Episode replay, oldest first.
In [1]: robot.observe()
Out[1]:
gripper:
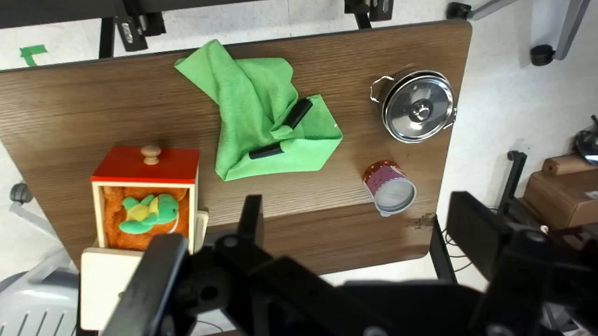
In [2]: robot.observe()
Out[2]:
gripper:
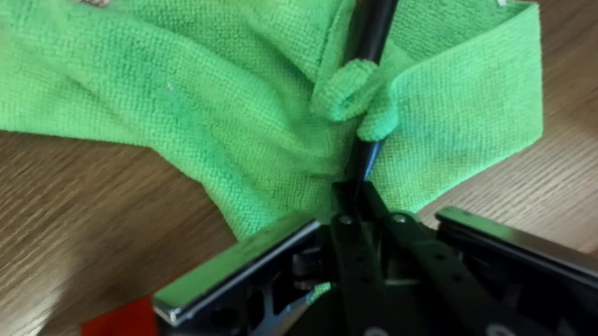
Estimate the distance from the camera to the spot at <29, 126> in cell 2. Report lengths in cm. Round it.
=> 17
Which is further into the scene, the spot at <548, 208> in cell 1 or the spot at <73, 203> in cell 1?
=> spot at <548, 208> in cell 1
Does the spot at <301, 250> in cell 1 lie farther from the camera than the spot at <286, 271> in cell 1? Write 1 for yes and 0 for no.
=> 1
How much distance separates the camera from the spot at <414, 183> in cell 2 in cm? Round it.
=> 18
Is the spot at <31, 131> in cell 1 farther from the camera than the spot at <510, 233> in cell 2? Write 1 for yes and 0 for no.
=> 1
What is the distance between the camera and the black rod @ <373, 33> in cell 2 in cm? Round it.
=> 15
